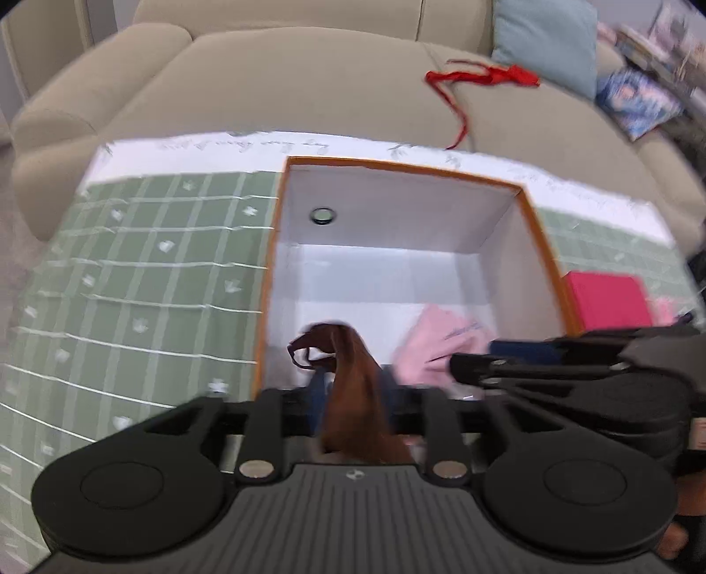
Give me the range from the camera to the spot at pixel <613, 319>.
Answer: 19.8 centimetres
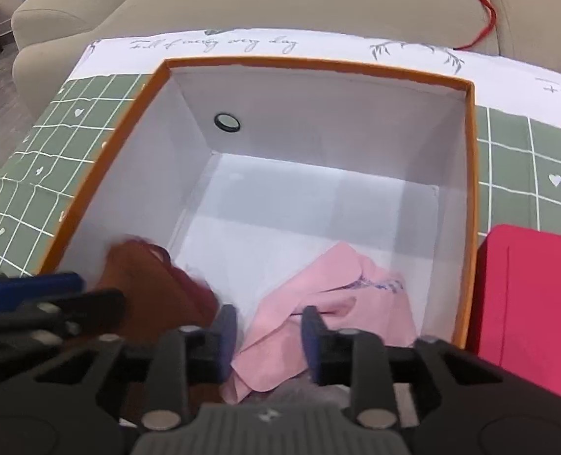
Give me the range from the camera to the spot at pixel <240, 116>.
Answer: 27.7 centimetres
